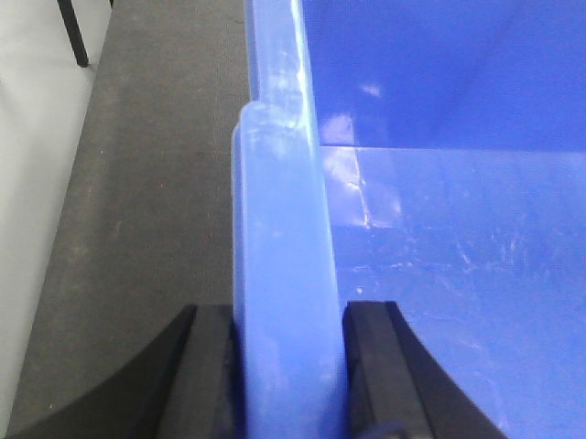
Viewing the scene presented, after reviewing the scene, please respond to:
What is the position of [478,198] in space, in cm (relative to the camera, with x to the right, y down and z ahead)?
(13.8, -0.1, 31.9)

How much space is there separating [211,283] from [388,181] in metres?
0.209

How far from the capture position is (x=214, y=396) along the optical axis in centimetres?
7.6

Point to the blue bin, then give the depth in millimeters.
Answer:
(458,275), 289 millimeters

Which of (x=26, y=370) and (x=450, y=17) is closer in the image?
(x=450, y=17)

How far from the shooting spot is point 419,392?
0.075 meters

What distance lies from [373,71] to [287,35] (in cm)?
13.5

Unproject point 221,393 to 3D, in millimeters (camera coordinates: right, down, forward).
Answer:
(-10, 33, 78)

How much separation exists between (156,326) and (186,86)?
1.105 feet

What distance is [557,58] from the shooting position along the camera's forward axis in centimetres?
24.1

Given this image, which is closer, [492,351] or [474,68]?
[474,68]

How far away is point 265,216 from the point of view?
0.104 m

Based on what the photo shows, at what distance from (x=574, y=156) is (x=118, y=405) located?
1.298 feet

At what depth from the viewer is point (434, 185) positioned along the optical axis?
0.323 metres

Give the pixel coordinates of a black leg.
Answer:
(74, 31)

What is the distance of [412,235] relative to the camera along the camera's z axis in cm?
30.6

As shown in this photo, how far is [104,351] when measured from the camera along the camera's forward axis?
1.356ft

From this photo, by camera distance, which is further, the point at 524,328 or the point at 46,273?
the point at 46,273

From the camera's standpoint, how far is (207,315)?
96mm
